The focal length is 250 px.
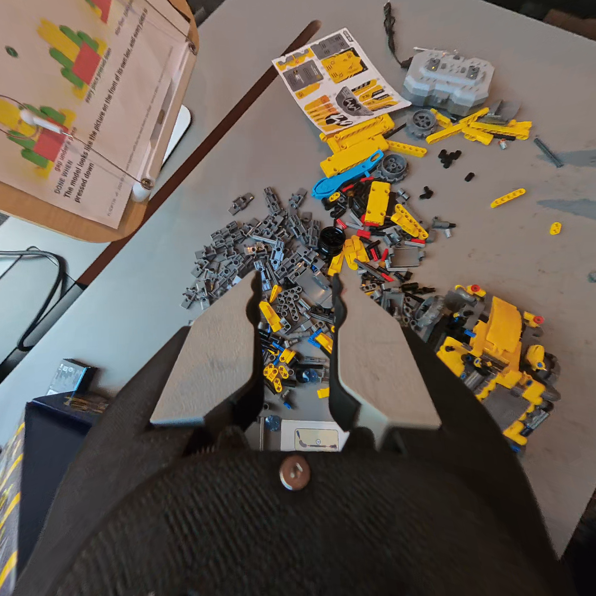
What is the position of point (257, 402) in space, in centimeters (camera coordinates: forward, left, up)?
(7.6, 1.2, -3.2)

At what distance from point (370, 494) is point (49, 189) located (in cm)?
31.5

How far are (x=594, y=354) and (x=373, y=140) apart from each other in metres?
0.349

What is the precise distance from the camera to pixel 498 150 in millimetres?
326

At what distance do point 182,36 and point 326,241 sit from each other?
306 mm

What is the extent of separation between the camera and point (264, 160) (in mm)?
352

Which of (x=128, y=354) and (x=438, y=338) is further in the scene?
(x=128, y=354)

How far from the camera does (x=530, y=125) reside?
0.322m

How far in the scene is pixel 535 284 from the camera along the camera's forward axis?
287 mm

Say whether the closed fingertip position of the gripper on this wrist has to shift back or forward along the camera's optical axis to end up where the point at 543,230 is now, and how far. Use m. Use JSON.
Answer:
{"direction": "forward", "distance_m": 0.147}

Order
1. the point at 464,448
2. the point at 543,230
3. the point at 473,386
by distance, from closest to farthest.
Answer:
the point at 464,448 < the point at 473,386 < the point at 543,230

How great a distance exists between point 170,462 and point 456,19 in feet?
2.032

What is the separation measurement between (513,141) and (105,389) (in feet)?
1.972

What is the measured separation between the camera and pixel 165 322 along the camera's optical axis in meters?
0.311

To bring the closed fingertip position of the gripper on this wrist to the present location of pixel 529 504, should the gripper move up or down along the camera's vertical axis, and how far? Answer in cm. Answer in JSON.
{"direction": "down", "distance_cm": 5.5}

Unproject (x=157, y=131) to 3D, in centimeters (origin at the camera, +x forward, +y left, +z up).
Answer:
(28.0, 15.7, 18.6)

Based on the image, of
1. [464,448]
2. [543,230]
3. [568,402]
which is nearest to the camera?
[464,448]

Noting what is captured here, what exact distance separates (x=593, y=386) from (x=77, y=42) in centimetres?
60.7

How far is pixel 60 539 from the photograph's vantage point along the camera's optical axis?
0.045m

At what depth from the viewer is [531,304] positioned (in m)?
0.283

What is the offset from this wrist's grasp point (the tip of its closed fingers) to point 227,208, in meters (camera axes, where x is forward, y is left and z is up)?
(0.188, 0.096, 0.107)

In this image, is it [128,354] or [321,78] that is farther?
[321,78]

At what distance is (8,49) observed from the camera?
0.196 meters

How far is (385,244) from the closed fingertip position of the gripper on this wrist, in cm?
19.9

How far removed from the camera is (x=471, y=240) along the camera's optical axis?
304 millimetres

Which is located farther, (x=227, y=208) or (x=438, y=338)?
(x=227, y=208)

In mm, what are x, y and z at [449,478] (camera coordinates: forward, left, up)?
(51, -31, -37)
